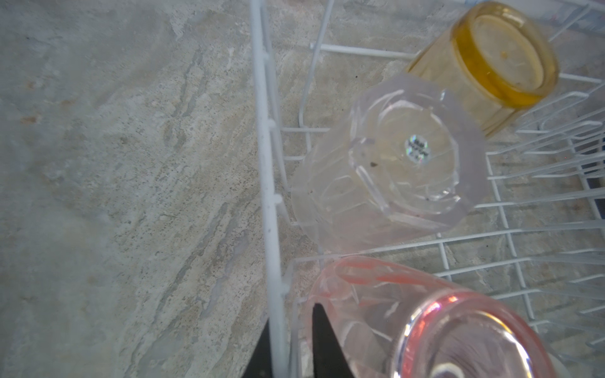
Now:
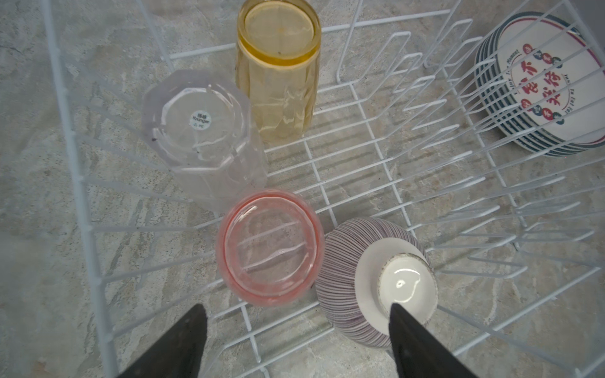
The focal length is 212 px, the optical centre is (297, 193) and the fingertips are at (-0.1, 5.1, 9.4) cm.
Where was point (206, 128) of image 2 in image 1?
[423, 163]
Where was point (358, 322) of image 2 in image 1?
out of view
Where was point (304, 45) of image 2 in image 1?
[524, 83]
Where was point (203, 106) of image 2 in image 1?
[423, 132]
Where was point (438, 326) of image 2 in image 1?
out of view
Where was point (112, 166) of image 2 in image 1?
[200, 153]
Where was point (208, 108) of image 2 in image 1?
[427, 136]
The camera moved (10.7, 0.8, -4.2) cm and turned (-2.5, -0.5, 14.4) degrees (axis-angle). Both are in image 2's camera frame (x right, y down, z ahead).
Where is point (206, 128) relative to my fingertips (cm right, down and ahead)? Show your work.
In image 1: (423, 163)
Lens distortion: small
Corrected for the turn = (423, 163) rotated by (2.5, 0.5, -14.4) degrees = (414, 122)
Shift in x = 414 - 206 = 208 px
Pixels from centre = 414 - 297 = 117 px
Depth = (focal length × move right - pixels from centre × move ahead) / shift = (212 × 10.7 - 117 × (-4.2)) / 208 = (2268.4 - (-491.4)) / 208 = 2759.8 / 208 = 13.3 cm
Right of the camera ≈ -5.7 cm
Down from the camera ≈ -3.9 cm
Offset = (right, down, depth) - fingertips = (-5.7, -3.9, 13.3) - (-0.1, 5.1, 9.4) = (-5.6, -9.0, 3.9) cm
Between the fingers? no
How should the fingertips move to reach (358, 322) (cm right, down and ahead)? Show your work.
In image 1: out of view, so can't triangulate
Depth ≈ 16.5 cm
Right of the camera ≈ 4.7 cm
Down from the camera ≈ 9.4 cm
Offset = (right, down, depth) - fingertips = (4.7, 9.4, 16.5) - (-0.1, 5.1, 9.4) = (4.8, 4.3, 7.1) cm
Between the fingers? no
